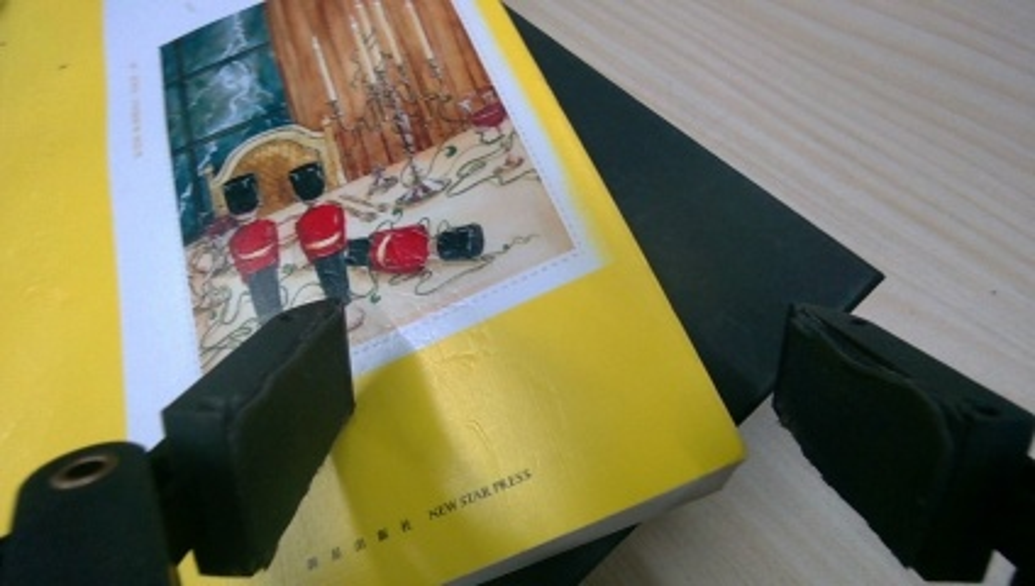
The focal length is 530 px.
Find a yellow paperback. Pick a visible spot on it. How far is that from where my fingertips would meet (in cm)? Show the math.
Where the fingertips would meet: pixel (558, 323), depth ≈ 11.2 cm
Yellow paperback: pixel (540, 428), depth ≈ 8.8 cm
Ahead = object depth - fingertip depth = 8.8 - 11.2 = -2.4 cm
Right of the fingertips ≈ -0.5 cm
Down from the fingertips ≈ 1.6 cm
Straight-line distance = √(ahead² + right² + down²) = √((-2.4)² + (-0.5)² + 1.6²) = 2.9 cm
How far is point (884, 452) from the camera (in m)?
0.066
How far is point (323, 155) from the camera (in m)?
0.126
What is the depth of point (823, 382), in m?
0.078
